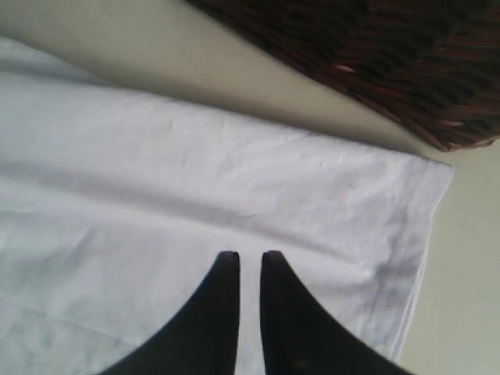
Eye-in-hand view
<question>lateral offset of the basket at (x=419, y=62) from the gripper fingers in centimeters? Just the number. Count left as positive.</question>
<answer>-9.2</answer>
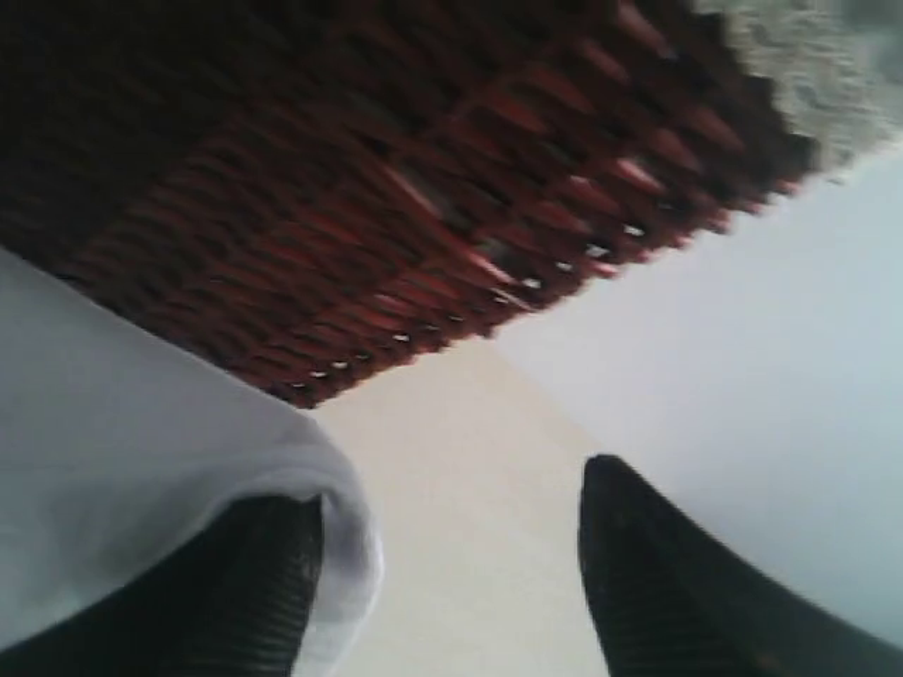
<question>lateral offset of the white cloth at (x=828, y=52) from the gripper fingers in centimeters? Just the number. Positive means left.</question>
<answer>-10.4</answer>
